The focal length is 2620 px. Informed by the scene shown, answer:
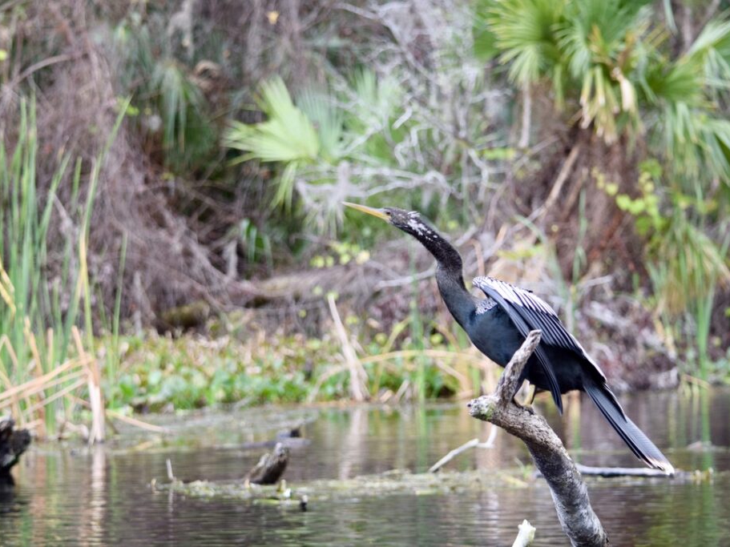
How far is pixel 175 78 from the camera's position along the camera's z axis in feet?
102

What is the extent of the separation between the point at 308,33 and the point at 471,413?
2601 cm

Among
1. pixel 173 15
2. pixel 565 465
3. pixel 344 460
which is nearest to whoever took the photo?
pixel 565 465

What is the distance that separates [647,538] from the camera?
1014 centimetres

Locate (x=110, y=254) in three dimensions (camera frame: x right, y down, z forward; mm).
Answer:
(-2622, -199, 27054)

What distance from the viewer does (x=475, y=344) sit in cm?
923

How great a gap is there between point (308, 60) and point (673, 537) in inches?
846

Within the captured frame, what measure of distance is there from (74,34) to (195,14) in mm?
5010

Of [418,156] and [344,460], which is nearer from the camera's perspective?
[344,460]

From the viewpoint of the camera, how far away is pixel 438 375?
84.1 feet

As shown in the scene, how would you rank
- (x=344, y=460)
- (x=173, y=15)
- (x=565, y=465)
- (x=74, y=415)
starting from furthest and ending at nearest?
(x=173, y=15)
(x=74, y=415)
(x=344, y=460)
(x=565, y=465)

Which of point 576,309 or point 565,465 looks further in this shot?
point 576,309

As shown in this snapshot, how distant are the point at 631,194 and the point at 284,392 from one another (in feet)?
14.8

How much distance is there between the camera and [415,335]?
77.7ft

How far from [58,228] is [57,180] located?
1084cm

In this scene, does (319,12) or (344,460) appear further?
(319,12)

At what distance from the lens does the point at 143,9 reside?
3105 centimetres

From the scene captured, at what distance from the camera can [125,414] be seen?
21869 mm

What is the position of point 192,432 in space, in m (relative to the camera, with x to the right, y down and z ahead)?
(-1.31, 1.21, 19.90)

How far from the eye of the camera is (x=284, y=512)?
468 inches

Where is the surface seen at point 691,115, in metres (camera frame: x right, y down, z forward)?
(3.15, -1.52, 25.32)

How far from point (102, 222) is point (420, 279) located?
3362 millimetres

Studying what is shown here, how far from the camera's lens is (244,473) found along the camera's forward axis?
14451 mm
